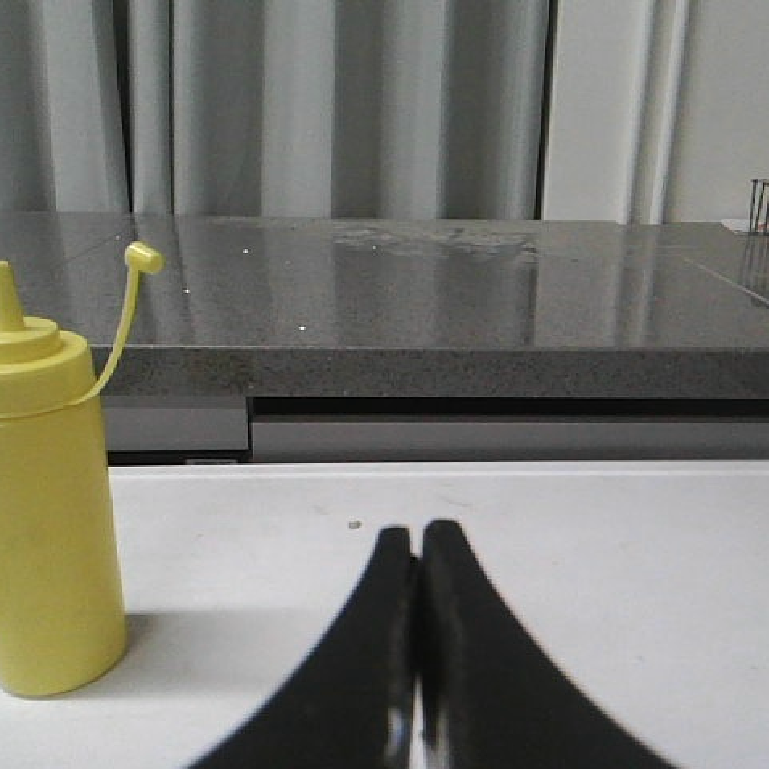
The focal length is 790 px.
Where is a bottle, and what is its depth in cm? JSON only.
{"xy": [16, 386], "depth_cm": 32.2}
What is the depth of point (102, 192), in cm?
113.1
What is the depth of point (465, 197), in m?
1.210
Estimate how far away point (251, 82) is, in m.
1.154
